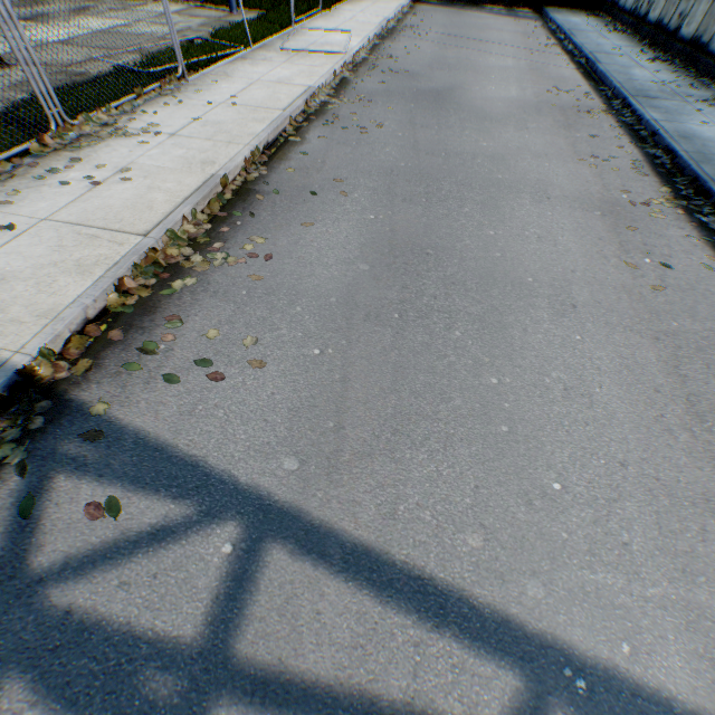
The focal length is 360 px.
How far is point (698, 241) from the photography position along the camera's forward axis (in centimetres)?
514

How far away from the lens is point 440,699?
6.35ft

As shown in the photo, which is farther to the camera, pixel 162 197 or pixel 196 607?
pixel 162 197

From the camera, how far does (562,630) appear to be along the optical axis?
216 centimetres

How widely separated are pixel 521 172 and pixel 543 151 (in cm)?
129

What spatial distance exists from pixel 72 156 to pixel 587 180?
27.8 ft

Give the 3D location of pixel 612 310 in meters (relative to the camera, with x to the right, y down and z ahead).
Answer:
(2.91, -0.54, 4.08)

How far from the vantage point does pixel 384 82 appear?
32.1 ft

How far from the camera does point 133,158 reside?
5.57m

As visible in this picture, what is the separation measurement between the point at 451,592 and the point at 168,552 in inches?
72.4

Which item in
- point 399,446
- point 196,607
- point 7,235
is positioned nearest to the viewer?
point 196,607

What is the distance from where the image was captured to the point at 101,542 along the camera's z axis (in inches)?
92.2

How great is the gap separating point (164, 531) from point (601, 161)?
8978 mm

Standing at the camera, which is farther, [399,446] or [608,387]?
[608,387]

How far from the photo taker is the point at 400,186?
5.83 m

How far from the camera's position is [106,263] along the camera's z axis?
388cm

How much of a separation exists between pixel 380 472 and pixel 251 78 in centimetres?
1006

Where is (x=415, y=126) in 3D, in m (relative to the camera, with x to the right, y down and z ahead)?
(1.23, -4.93, 7.64)

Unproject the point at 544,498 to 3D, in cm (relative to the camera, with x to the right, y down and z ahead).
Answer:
(139, 105, 266)

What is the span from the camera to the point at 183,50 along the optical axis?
9938 millimetres

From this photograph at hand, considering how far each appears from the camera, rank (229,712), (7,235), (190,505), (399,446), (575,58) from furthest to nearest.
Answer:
(575,58) > (7,235) > (399,446) > (190,505) > (229,712)

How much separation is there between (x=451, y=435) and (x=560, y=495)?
883 millimetres

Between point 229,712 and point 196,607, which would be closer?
point 229,712
